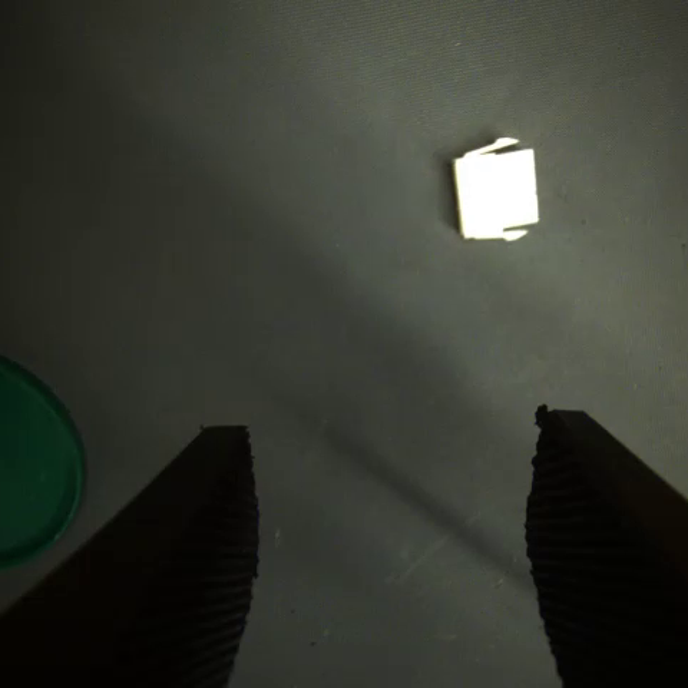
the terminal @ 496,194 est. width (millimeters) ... 23
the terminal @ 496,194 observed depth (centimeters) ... 26
